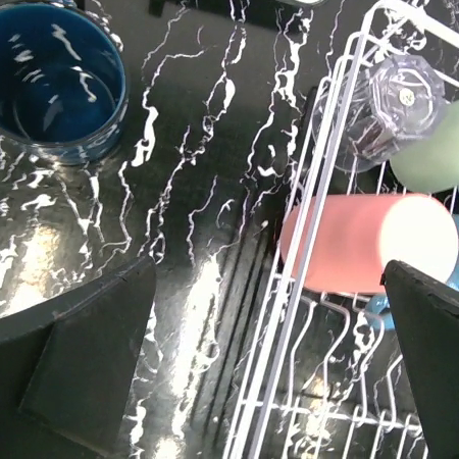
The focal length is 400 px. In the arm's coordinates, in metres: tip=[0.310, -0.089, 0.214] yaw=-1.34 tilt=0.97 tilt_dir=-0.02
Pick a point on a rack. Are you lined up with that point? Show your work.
Rack: at (357, 61)
Spot straight below the gripper: (190, 253)
Error right in the picture ≈ 0.091 m
Error up in the picture ≈ 0.134 m
Picture right, in the arm's axes = (cos(yaw), sin(yaw)) = (cos(-1.34), sin(-1.34)) = (0.229, -0.973)
Picture up, in the arm's axes = (-sin(yaw), cos(yaw)) = (0.973, 0.229)
Move = error right × picture right + error up × picture up = 0.091 × (0.229, -0.973) + 0.134 × (0.973, 0.229) = (0.151, -0.058) m
New position = tip + move = (0.310, -0.089) + (0.151, -0.058) = (0.461, -0.147) m
Distance to move = √(0.151² + (-0.058)²) = 0.162 m
Lined up (within 0.02 m)? 0.162 ≥ 0.02, so no
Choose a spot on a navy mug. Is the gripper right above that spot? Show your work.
Navy mug: at (43, 77)
Spot straight below the gripper: (190, 253)
Error right in the picture ≈ -0.115 m
Error up in the picture ≈ 0.131 m
Picture right, in the arm's axes = (cos(yaw), sin(yaw)) = (cos(-1.34), sin(-1.34)) = (0.229, -0.973)
Picture up, in the arm's axes = (-sin(yaw), cos(yaw)) = (0.973, 0.229)
Move = error right × picture right + error up × picture up = -0.115 × (0.229, -0.973) + 0.131 × (0.973, 0.229) = (0.101, 0.142) m
New position = tip + move = (0.310, -0.089) + (0.101, 0.142) = (0.411, 0.053) m
Distance to move = √(0.101² + 0.142²) = 0.174 m
Lined up (within 0.02 m)? 0.174 ≥ 0.02, so no
